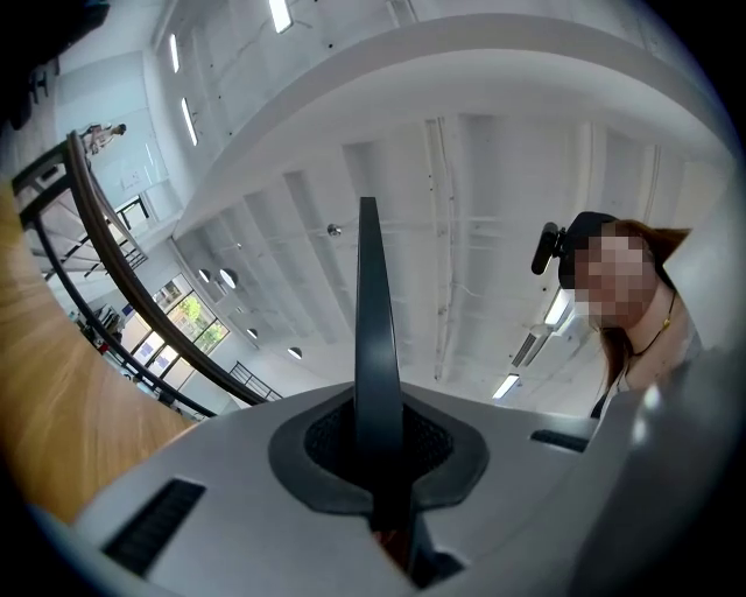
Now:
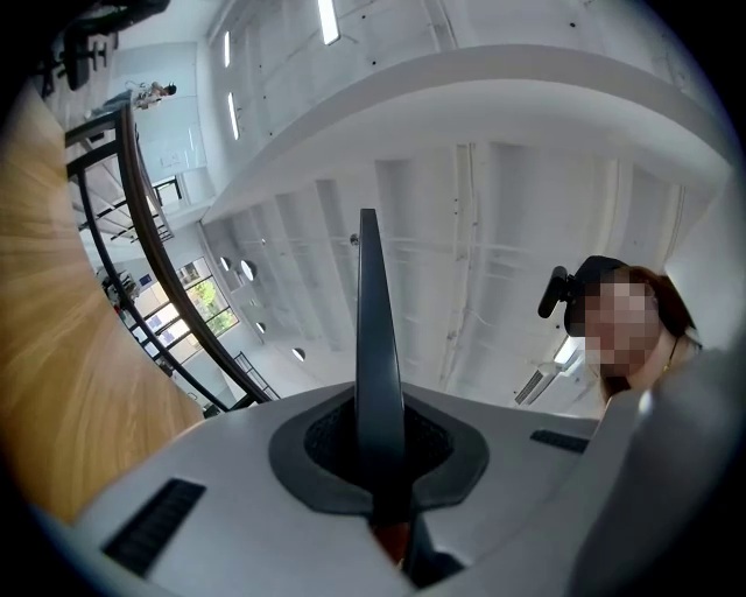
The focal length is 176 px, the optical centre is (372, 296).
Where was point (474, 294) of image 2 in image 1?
[459, 268]
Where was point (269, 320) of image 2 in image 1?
[259, 324]
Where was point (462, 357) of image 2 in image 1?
[455, 330]
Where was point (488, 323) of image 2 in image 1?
[476, 294]
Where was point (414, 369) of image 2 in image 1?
[409, 347]
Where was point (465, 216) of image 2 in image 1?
[441, 191]
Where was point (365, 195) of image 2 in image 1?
[337, 183]
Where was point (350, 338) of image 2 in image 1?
[343, 329]
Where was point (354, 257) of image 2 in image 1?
[335, 246]
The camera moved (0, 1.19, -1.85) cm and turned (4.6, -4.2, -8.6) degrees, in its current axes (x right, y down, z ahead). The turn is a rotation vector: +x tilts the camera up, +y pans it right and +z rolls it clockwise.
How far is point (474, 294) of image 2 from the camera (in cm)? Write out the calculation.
Match in image 1: (459, 268)
Lens distortion: too large to triangulate
Depth by eye ≈ 253.9 cm
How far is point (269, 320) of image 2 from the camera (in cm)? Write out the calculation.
Match in image 1: (259, 324)
Lens distortion: too large to triangulate
Depth by eye ≈ 696.4 cm
